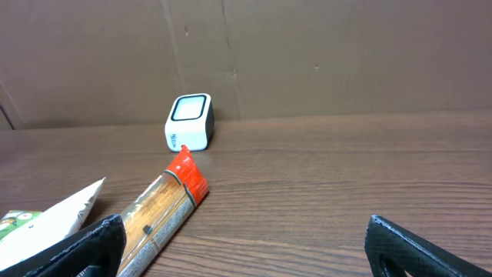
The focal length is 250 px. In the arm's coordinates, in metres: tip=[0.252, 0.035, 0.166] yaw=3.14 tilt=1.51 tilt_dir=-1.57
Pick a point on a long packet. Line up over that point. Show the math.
Long packet: pixel (154, 215)
Spot straight below the gripper: below the image
Gap right in the image ≈ -0.124 m
Gap up in the image ≈ 0.151 m
Image right, in the arm's axes = (cos(yaw), sin(yaw)) = (cos(3.14), sin(3.14)) = (-1.000, 0.002)
Image up, in the arm's axes = (-sin(yaw), cos(yaw)) = (-0.002, -1.000)
Move = gap right · image right + gap up · image up = -0.124 · (-1.000, 0.002) + 0.151 · (-0.002, -1.000) = (0.124, -0.151) m
Goal = tip + move = (0.252, 0.035) + (0.124, -0.151) = (0.376, -0.116) m
Length of the move = √(0.124² + (-0.151)²) = 0.195 m
Lined up before the move (within 0.02 m)? 0.195 ≥ 0.02, so no
